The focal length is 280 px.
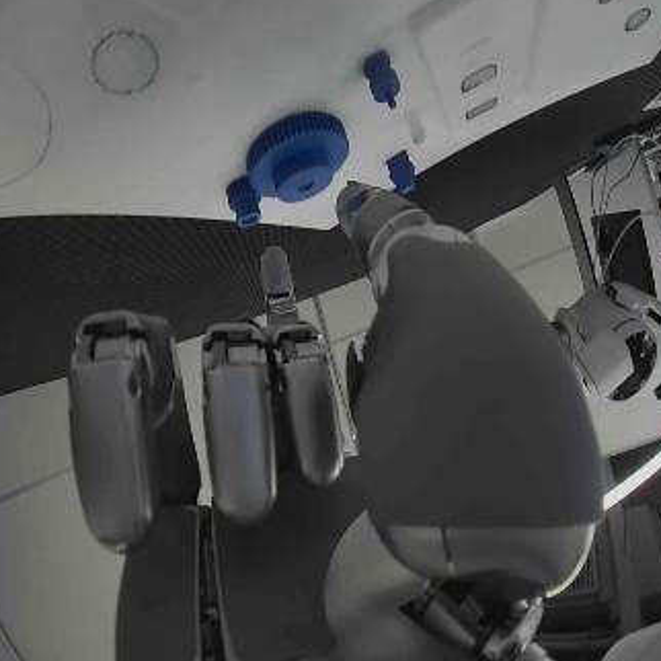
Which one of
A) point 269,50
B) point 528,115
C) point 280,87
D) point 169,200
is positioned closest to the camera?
point 269,50

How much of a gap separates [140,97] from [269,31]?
54 millimetres

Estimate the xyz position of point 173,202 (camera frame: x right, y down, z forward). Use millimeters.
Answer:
(-101, -63, 154)

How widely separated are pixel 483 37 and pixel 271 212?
188 millimetres

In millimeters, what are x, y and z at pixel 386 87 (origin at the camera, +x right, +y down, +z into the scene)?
(24, -88, 104)

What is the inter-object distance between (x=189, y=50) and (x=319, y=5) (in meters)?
0.048

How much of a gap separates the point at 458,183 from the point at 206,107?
36.8 cm

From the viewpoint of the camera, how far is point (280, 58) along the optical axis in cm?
9.0

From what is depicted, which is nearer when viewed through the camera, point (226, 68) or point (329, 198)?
point (226, 68)

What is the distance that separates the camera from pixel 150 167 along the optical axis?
0.116 meters

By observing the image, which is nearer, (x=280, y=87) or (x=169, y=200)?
(x=280, y=87)

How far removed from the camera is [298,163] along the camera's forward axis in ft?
0.466

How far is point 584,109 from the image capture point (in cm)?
19.8

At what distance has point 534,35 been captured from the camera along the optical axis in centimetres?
8.9

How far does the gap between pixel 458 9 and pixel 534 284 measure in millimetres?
1386

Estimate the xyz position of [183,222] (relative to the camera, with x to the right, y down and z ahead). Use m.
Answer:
(-0.114, -0.064, 0.191)

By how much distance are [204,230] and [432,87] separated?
19.6cm

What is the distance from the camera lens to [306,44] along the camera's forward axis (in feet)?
0.285

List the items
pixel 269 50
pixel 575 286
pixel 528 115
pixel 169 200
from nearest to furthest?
pixel 269 50
pixel 169 200
pixel 528 115
pixel 575 286

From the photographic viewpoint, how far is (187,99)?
0.295ft

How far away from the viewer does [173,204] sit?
0.514ft

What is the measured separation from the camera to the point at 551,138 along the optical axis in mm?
272
